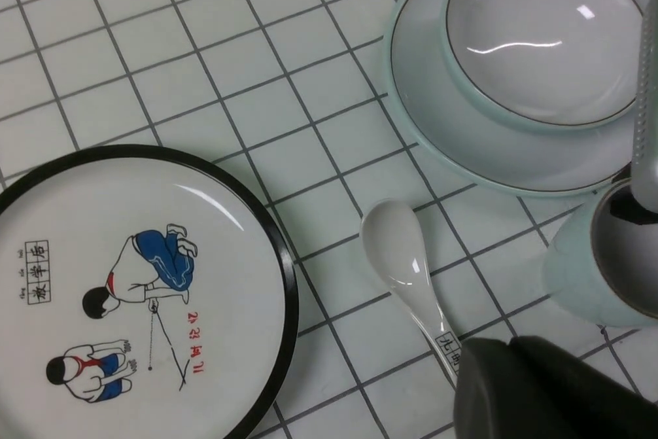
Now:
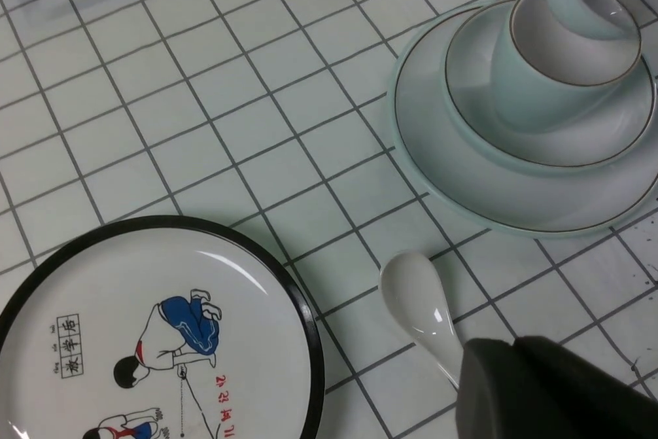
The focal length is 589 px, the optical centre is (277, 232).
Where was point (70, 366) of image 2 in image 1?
[38, 292]
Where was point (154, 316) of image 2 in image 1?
[127, 248]
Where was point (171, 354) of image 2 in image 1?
[143, 287]
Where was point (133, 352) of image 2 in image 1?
[104, 283]
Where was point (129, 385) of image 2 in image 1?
[98, 316]
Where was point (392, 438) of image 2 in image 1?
[360, 383]
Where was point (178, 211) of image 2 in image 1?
[158, 142]
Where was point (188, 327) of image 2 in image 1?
[162, 262]
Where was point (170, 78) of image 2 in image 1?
[157, 1]
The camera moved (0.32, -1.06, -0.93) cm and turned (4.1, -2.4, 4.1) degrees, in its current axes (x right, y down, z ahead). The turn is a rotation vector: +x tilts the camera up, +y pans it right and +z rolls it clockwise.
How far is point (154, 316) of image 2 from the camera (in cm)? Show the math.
Match in image 1: (127, 248)
Lens distortion: small
With the camera's turn undone = (127, 248) rotated by (-4.1, 2.4, -4.1) degrees = (155, 300)
Disparity in y = 300 − 316 = -16 px
Pixels from centre = 300 − 232 = 68 px
Depth = (focal length × move down − pixels from centre × move ahead) ÷ disparity = (589 × (-1.06) − 68 × (-0.93)) ÷ (-16) = (-624.34 − (-63.24)) ÷ (-16) = -561.1 ÷ (-16) = 35.1 cm
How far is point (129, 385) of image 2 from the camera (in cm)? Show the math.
Match in image 1: (98, 316)
Lens distortion: small
With the camera's turn undone = (98, 316) rotated by (-4.1, 2.4, -4.1) degrees = (130, 370)
Disparity in y = 370 − 385 = -15 px
Pixels from centre = 370 − 232 = 138 px
Depth = (focal length × move down − pixels from centre × move ahead) ÷ disparity = (589 × (-1.06) − 138 × (-0.93)) ÷ (-15) = (-624.34 − (-128.34)) ÷ (-15) = -496 ÷ (-15) = 33.1 cm
